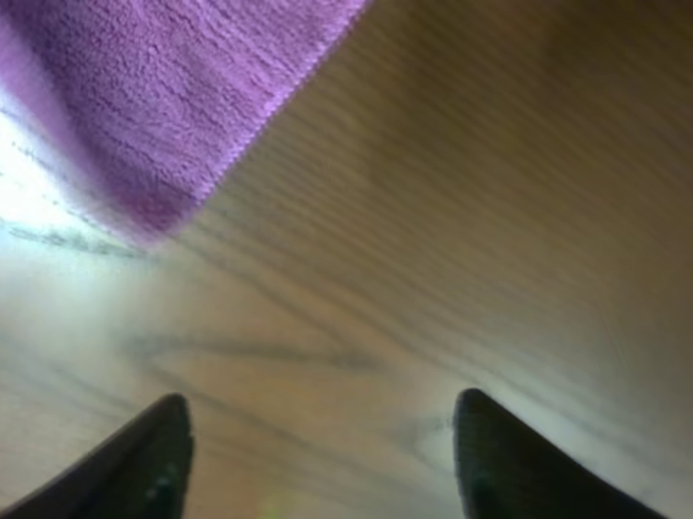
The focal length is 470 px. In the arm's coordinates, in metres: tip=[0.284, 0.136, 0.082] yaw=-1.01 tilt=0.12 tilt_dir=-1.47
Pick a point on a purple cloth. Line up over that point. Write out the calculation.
Purple cloth: at (153, 80)
Going straight down, the gripper lands at: (288, 233)
Error right in the image ≈ -0.042 m
Error up in the image ≈ 0.056 m
Image right, in the arm's axes = (cos(yaw), sin(yaw)) = (cos(-1.01), sin(-1.01)) = (0.532, -0.847)
Image up, in the arm's axes = (-sin(yaw), cos(yaw)) = (0.847, 0.532)
Move = error right × image right + error up × image up = -0.042 × (0.532, -0.847) + 0.056 × (0.847, 0.532) = (0.025, 0.065) m
Goal = tip + move = (0.284, 0.136) + (0.025, 0.065) = (0.309, 0.201) m
Length of the move = √(0.025² + 0.065²) = 0.070 m
Lined up before the move (within 0.02 m)? 0.070 ≥ 0.02, so no
